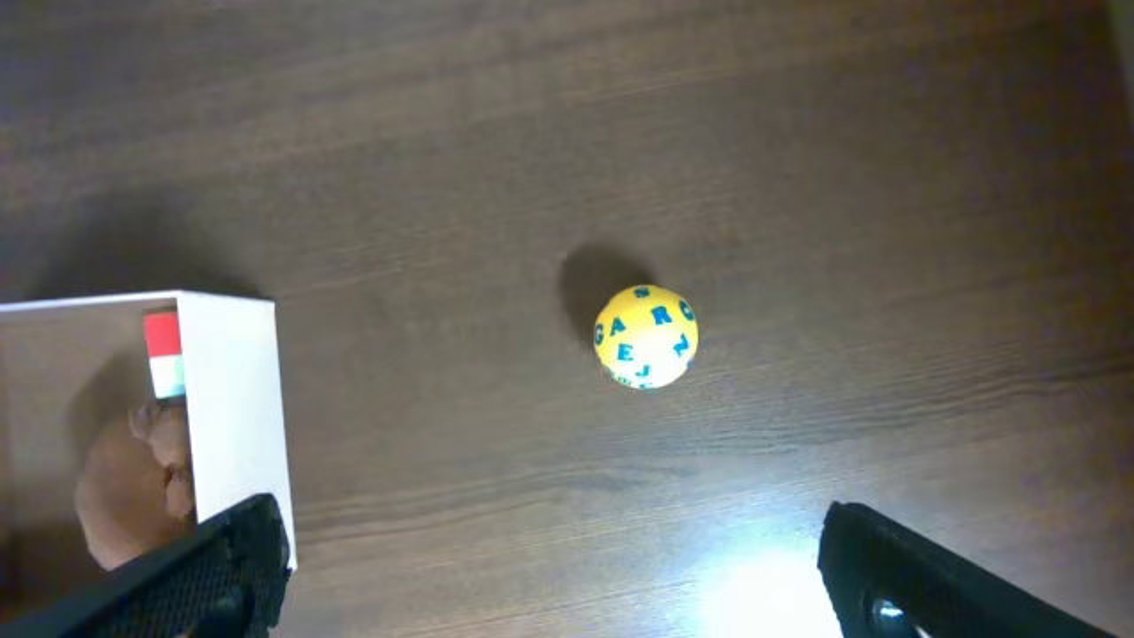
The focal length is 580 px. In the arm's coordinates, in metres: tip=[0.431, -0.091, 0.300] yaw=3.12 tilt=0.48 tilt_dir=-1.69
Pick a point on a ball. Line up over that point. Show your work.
Ball: at (647, 335)
Spot straight below the gripper: (541, 390)
Offset right in the image: about 0.062 m
Offset up in the image: about 0.037 m
Image right, in the arm's axes = (cos(yaw), sin(yaw)) = (cos(3.12), sin(3.12)) = (-1.000, 0.022)
Image up, in the arm's axes = (-sin(yaw), cos(yaw)) = (-0.022, -1.000)
Move = offset right * image right + offset up * image up = 0.062 * (-1.000, 0.022) + 0.037 * (-0.022, -1.000) = (-0.063, -0.036) m
New position = tip + move = (0.431, -0.091) + (-0.063, -0.036) = (0.368, -0.127) m
Distance to move = sqrt((-0.063)^2 + (-0.036)^2) = 0.073 m
Lined up to begin with (within 0.02 m)? 0.073 >= 0.02, so no
